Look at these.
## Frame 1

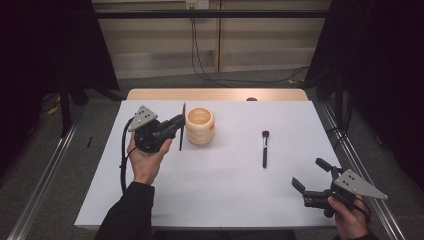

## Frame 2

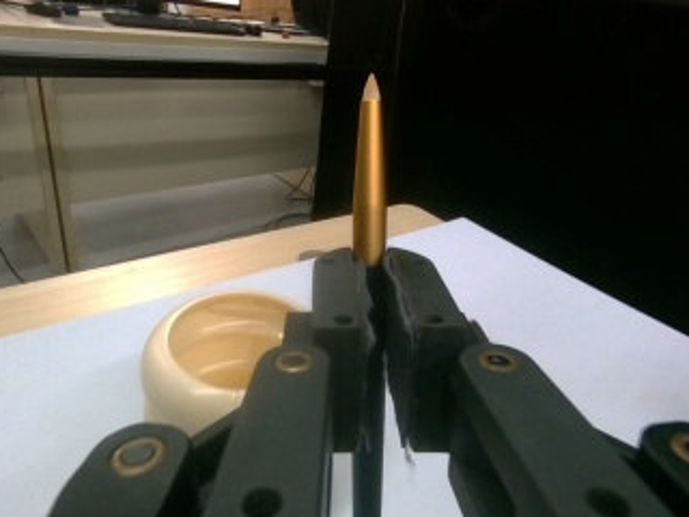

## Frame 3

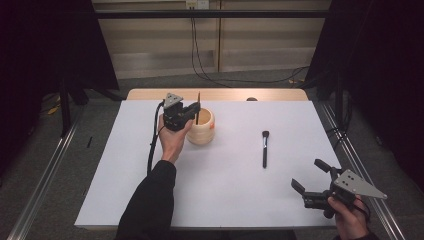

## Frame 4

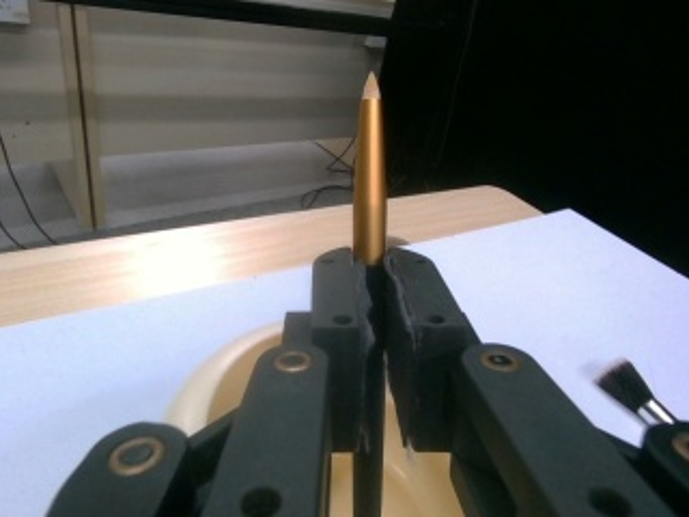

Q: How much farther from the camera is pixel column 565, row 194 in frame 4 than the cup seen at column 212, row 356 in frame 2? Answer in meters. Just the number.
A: 0.87
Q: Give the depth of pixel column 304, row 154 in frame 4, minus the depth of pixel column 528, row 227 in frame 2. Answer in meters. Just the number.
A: 0.65
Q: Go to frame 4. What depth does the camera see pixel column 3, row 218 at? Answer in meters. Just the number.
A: 1.24
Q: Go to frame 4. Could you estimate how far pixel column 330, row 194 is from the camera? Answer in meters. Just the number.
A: 1.97
